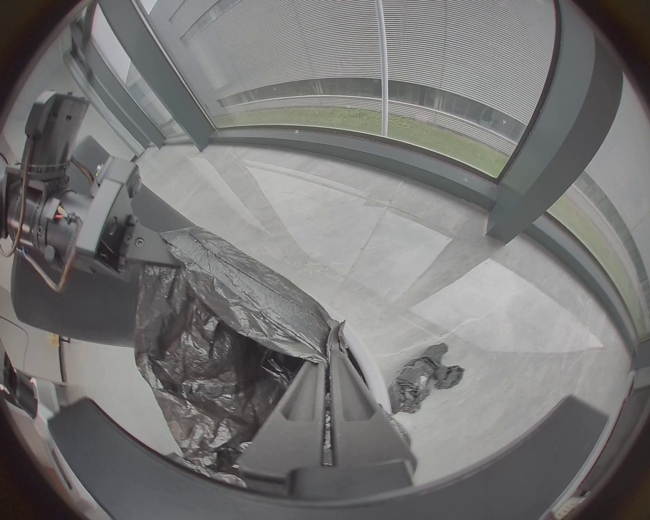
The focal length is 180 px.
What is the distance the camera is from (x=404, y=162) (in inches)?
16.98

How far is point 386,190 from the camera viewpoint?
0.46 m

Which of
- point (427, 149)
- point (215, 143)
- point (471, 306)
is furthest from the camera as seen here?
point (215, 143)

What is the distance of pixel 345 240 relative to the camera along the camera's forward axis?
42.4cm

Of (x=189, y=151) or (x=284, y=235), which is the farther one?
(x=189, y=151)

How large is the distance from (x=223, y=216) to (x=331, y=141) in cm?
45.0

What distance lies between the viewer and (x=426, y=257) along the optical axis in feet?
1.21

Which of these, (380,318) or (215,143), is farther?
(215,143)

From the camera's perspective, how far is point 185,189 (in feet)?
2.33

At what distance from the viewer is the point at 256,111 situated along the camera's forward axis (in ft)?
1.91

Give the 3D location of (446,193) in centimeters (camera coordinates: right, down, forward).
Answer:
(35.2, -18.9, 41.9)

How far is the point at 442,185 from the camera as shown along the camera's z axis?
410 mm

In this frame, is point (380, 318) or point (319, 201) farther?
point (319, 201)

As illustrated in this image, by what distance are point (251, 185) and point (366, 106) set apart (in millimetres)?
460

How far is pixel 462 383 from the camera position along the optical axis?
0.818 feet

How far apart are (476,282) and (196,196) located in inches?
40.70

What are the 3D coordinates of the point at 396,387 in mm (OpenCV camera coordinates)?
(119, 208, 231)

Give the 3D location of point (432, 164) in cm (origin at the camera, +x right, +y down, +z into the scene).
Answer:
(30.8, -27.0, 41.1)

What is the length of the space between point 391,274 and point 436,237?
15.4 centimetres

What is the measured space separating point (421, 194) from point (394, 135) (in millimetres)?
196

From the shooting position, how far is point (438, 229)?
15.25 inches

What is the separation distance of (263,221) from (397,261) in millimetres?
386

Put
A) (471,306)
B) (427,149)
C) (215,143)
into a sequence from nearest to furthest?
(471,306) < (427,149) < (215,143)
